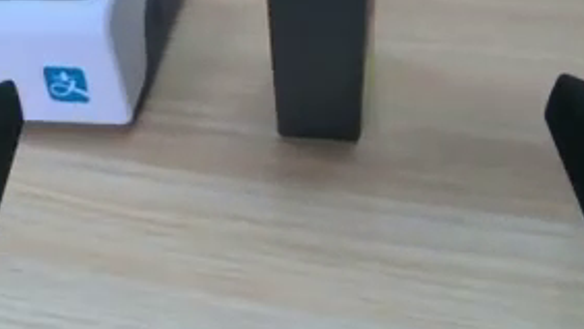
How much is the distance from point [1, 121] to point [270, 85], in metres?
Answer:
0.199 metres
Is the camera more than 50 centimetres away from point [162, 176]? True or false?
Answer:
false
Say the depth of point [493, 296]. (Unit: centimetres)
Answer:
23.1 centimetres
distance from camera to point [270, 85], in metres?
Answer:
0.300 metres
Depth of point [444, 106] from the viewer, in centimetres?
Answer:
28.8 centimetres
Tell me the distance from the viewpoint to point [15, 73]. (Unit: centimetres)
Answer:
26.6 centimetres
